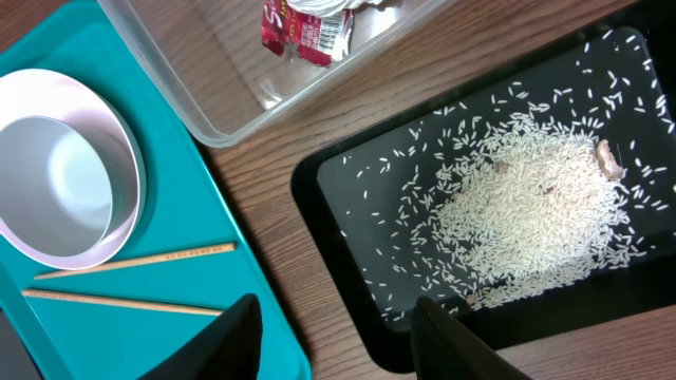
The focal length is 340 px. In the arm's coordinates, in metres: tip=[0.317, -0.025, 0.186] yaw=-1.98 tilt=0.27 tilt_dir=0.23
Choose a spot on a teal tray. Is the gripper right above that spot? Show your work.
Teal tray: at (90, 341)
Where the gripper would land: (375, 182)
Error right in the picture ≈ -0.308 m
Error up in the picture ≈ -0.191 m
Picture right, in the arm's axes = (cos(yaw), sin(yaw)) = (cos(-1.98), sin(-1.98)) = (-0.398, -0.917)
Picture up, in the arm's axes = (-sin(yaw), cos(yaw)) = (0.917, -0.398)
Move = error right × picture right + error up × picture up = -0.308 × (-0.398, -0.917) + (-0.191) × (0.917, -0.398) = (-0.053, 0.358) m
Goal = tip + move = (0.317, -0.025) + (-0.053, 0.358) = (0.264, 0.333) m
Length of the move = √((-0.053)² + 0.358²) = 0.362 m
Lined up (within 0.02 m)? 0.362 ≥ 0.02, so no
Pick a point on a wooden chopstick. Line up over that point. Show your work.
Wooden chopstick: at (222, 248)
Where the gripper would land: (375, 182)
Error right in the picture ≈ -0.139 m
Error up in the picture ≈ -0.068 m
Picture right, in the arm's axes = (cos(yaw), sin(yaw)) = (cos(-1.98), sin(-1.98)) = (-0.398, -0.917)
Picture up, in the arm's axes = (-sin(yaw), cos(yaw)) = (0.917, -0.398)
Move = error right × picture right + error up × picture up = -0.139 × (-0.398, -0.917) + (-0.068) × (0.917, -0.398) = (-0.007, 0.155) m
Goal = tip + move = (0.317, -0.025) + (-0.007, 0.155) = (0.310, 0.130) m
Length of the move = √((-0.007)² + 0.155²) = 0.155 m
Already lined up (within 0.02 m)? 0.155 ≥ 0.02, so no
